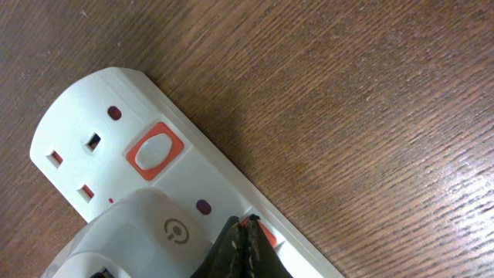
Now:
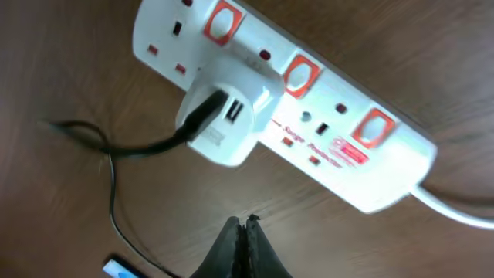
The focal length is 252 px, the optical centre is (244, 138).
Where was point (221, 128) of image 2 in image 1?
out of view
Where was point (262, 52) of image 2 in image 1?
[200, 202]
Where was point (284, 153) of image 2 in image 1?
out of view
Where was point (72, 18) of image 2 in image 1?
out of view
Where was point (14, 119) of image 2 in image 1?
out of view
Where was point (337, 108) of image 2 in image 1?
out of view
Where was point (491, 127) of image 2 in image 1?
out of view
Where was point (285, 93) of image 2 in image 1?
hidden
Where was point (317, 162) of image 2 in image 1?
out of view
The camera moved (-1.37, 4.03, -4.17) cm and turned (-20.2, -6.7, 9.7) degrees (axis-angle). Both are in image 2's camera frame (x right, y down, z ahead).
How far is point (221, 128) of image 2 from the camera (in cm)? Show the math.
Same point in image 1: out of view, so can't triangulate
Estimated depth: about 14.2 cm
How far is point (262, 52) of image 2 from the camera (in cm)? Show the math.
Same point in image 1: (200, 202)
Lens distortion: small
With the camera's turn undone = (200, 202) rotated by (20.2, 6.7, -9.7) degrees = (234, 116)
Disparity in y = 116 - 52 = 64 px
Pixels from centre = 116 - 138 = -22 px
Depth = (focal length * move down - pixels from centre * move ahead) / disparity = (252 * 4.03 - (-22) * (-4.17)) / 64 = (1015.56 - 91.74) / 64 = 923.82 / 64 = 14.4 cm
